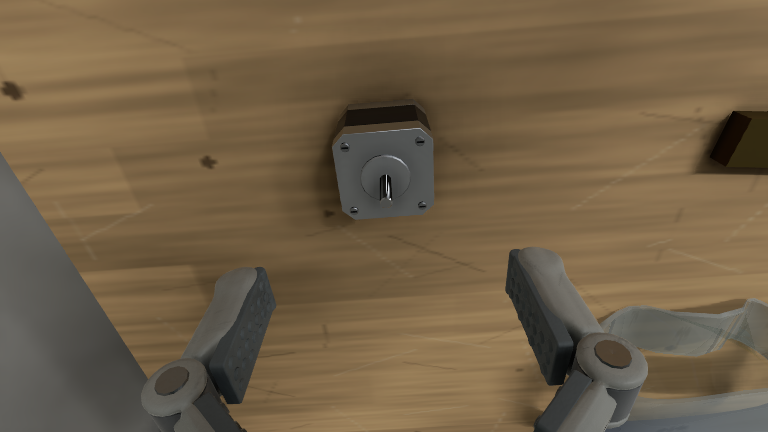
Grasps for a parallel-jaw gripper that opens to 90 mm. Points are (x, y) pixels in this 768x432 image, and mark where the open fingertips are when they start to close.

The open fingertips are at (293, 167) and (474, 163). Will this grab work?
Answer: Yes

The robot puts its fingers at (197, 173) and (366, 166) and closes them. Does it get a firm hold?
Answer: No

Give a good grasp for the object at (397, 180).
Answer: [[313, 172], [455, 164]]

